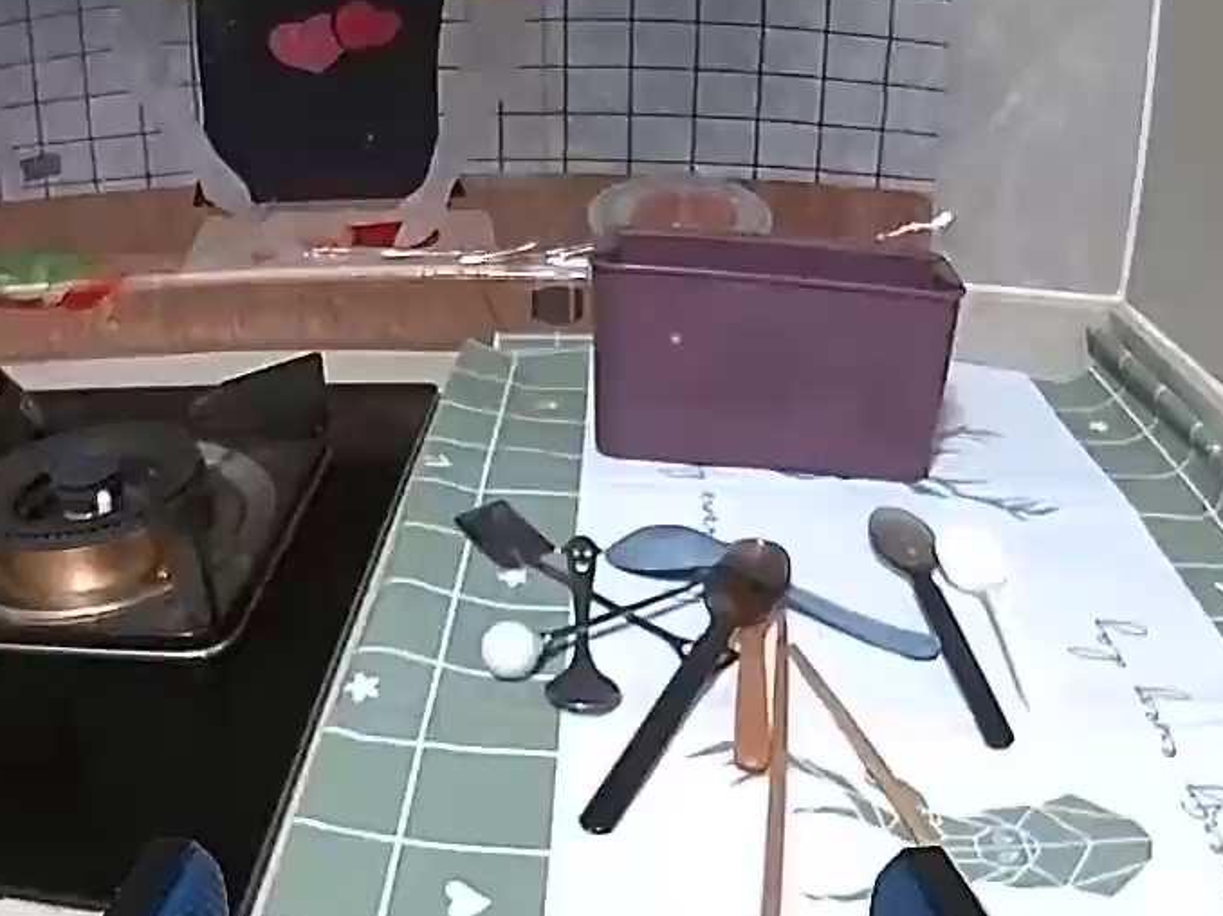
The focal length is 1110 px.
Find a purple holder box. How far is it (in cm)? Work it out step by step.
Location: (794, 354)
Opposite edges: (593, 341), (946, 366)
Apparent size = √((946 - 593)² + (366 - 341)²) = 354 px
Physical size ≈ 17.9 cm
Distance from the camera = focal length · physical size / apparent size = 1110 · 17.9 / 354 = 56.1 cm
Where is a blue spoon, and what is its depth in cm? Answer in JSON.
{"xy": [664, 550], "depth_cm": 48.2}
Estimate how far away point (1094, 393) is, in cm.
66.6
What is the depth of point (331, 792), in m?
0.362
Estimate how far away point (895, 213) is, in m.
0.674
